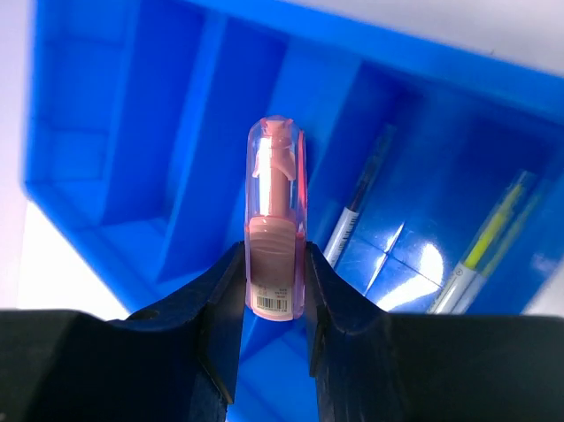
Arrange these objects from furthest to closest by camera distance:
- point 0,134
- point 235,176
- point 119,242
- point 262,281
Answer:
point 0,134, point 119,242, point 235,176, point 262,281

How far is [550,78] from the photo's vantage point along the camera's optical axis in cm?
8.5

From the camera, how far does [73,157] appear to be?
318 mm

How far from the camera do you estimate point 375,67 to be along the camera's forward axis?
0.151 metres

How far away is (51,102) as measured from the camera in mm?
283

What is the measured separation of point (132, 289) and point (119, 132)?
0.114 meters

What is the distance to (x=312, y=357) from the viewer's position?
10.7cm

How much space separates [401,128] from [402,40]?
0.085 m

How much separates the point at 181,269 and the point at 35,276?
41.7 cm

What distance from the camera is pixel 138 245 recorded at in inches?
10.82

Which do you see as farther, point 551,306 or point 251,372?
point 251,372

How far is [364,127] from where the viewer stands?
174 millimetres

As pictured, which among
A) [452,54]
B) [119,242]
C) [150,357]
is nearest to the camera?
[150,357]

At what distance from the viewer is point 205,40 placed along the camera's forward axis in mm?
259

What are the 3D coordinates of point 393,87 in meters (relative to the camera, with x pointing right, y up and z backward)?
(0.056, 0.063, -0.173)

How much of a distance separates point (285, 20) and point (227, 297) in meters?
0.103

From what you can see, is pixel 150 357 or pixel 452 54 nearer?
pixel 150 357

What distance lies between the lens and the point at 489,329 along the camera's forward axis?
3.3cm

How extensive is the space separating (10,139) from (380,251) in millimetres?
498

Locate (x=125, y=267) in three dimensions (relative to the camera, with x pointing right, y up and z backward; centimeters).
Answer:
(-11.1, -4.0, -24.7)

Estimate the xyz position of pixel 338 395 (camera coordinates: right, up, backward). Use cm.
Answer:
(1.0, -3.4, -6.4)

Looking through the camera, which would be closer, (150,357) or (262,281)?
(150,357)

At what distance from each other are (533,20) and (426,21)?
0.047m
